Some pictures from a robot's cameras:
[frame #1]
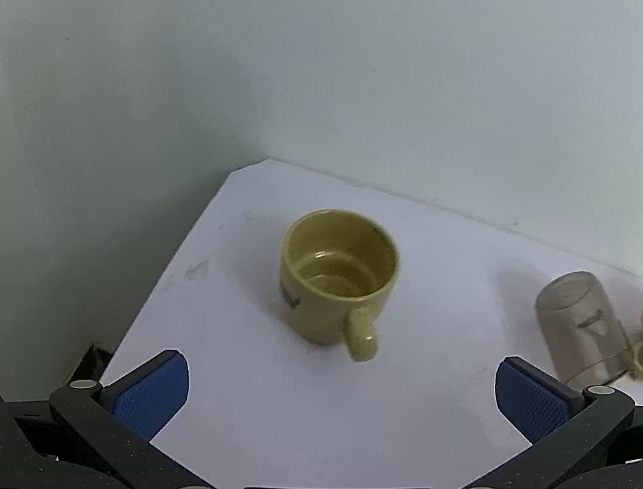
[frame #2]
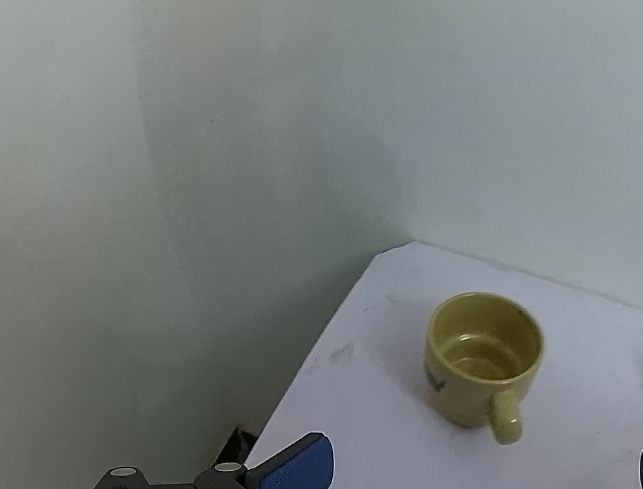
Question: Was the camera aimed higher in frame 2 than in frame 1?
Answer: Yes

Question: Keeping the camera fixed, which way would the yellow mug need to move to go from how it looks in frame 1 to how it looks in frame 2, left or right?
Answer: Right

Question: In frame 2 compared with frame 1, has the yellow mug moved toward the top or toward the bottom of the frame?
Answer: Toward the bottom

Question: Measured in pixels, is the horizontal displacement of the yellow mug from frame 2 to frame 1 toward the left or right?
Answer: Left

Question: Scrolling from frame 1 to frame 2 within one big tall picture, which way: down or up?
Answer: Up

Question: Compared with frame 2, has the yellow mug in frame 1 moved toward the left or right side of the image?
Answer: Left

